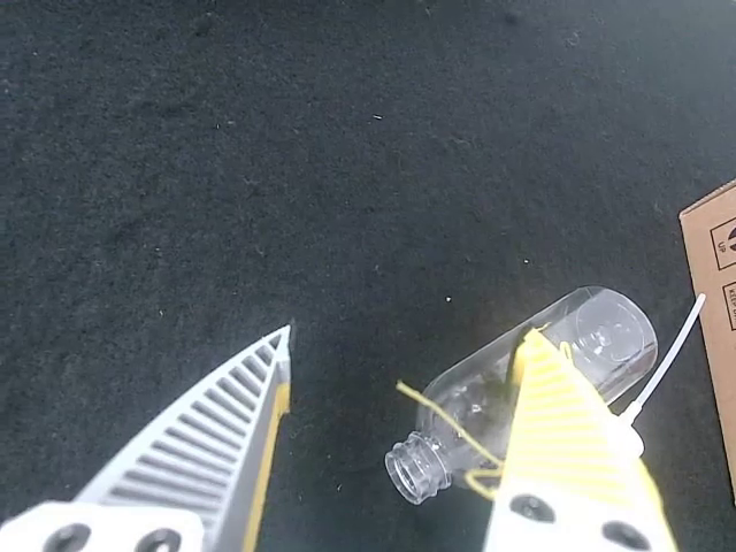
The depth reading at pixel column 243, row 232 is twenty centimetres.
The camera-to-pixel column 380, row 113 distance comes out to twenty-five centimetres.
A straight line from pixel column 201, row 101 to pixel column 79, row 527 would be nineteen centimetres long.
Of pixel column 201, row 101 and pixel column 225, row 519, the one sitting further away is pixel column 201, row 101.
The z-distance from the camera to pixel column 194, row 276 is nineteen centimetres.
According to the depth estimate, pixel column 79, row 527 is seven centimetres from the camera.
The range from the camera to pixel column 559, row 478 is nine centimetres.
